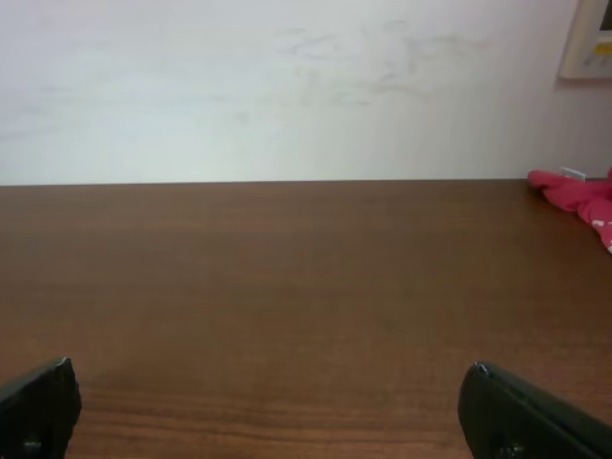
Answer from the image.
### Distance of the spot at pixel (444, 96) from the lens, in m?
0.577 meters

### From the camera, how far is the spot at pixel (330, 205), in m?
0.561 meters

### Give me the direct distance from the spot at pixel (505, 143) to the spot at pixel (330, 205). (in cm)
27.1 centimeters

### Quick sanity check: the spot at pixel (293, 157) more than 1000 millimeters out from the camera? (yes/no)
no

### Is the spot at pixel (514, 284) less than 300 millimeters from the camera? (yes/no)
no

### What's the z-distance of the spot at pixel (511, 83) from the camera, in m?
0.572 meters

